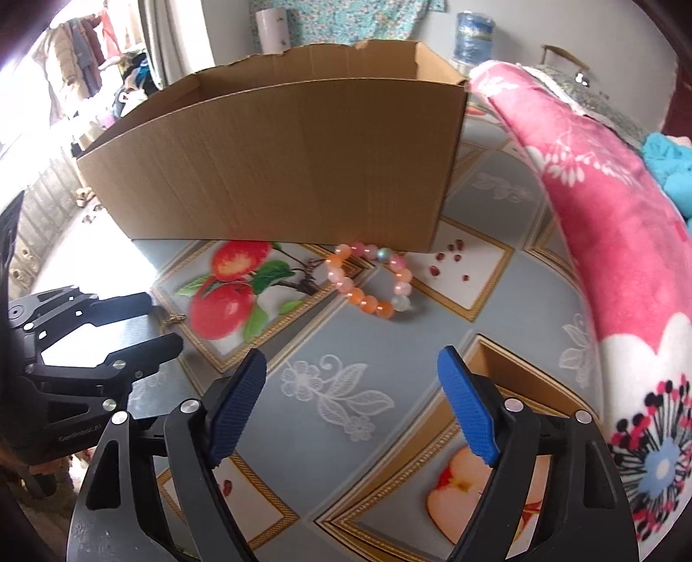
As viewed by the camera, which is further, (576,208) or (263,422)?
(576,208)

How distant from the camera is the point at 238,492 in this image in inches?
3.75

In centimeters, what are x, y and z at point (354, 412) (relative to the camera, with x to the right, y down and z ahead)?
(0.0, 6.3, 12.0)

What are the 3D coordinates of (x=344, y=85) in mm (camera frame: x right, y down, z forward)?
(-4, -78, 83)

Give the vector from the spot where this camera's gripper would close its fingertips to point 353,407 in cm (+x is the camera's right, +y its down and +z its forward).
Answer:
(-0.2, 2.4, -0.8)

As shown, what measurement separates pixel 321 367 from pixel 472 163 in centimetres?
22.7

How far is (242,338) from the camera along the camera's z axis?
144 mm

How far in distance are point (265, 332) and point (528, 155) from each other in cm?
38.6

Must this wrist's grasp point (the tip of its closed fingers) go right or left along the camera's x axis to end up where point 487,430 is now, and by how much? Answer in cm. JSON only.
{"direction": "right", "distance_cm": 3.8}

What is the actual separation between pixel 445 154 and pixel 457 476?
0.151m

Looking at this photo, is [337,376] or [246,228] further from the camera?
[246,228]

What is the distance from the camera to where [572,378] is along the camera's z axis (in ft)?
0.347

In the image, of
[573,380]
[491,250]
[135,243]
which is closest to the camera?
[573,380]

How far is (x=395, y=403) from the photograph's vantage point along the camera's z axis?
0.398 ft

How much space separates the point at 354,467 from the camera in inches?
4.13

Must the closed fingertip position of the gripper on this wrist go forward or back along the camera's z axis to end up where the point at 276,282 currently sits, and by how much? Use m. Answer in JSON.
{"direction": "forward", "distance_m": 0.035}

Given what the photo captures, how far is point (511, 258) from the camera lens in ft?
0.513

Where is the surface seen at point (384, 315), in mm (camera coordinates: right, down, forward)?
(17, 17, 143)

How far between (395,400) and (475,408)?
0.184ft

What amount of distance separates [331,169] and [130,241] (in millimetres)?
237

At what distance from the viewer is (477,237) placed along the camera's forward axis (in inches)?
6.72

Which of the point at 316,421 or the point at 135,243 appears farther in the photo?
the point at 135,243

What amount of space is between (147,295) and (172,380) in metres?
0.069

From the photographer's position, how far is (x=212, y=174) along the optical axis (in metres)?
0.128

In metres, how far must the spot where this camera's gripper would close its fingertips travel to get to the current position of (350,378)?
0.012

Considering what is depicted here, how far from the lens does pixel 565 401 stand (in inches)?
3.94

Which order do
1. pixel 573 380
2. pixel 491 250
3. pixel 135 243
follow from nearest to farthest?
pixel 573 380, pixel 491 250, pixel 135 243
